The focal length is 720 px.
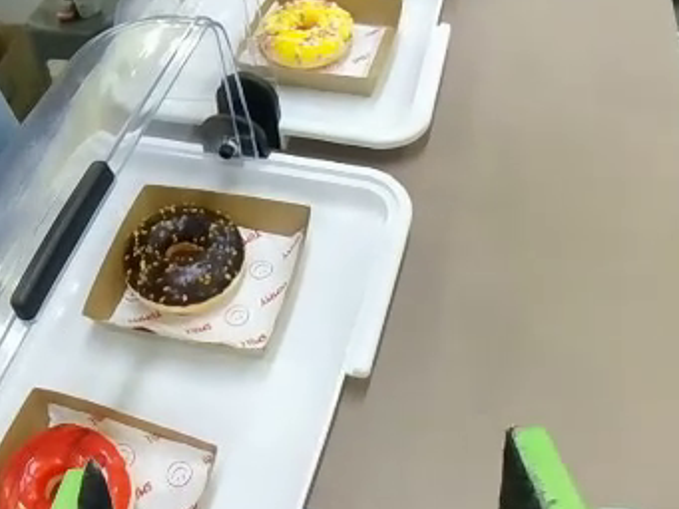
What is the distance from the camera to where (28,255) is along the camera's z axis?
13.22 inches

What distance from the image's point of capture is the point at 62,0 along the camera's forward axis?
1.710 metres

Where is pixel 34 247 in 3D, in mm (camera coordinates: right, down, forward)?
(-152, -3, 339)

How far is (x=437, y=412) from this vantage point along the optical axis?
484mm

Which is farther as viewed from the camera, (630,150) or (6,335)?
(630,150)

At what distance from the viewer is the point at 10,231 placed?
0.349 metres

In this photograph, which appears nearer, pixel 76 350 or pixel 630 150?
pixel 76 350

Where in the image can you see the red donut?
[50, 480]

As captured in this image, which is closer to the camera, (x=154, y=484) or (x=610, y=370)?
(x=154, y=484)

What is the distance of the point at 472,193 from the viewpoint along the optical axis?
598 mm

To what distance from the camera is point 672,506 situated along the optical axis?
1.434ft

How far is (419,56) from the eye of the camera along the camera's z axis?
0.690 metres

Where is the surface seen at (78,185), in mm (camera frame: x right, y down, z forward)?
(-130, -35, 344)

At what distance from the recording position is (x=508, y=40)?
0.718 metres

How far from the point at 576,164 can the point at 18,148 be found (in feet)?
1.498

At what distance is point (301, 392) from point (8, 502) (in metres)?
0.211

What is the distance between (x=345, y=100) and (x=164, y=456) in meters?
0.364

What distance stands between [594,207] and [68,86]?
42.4 cm
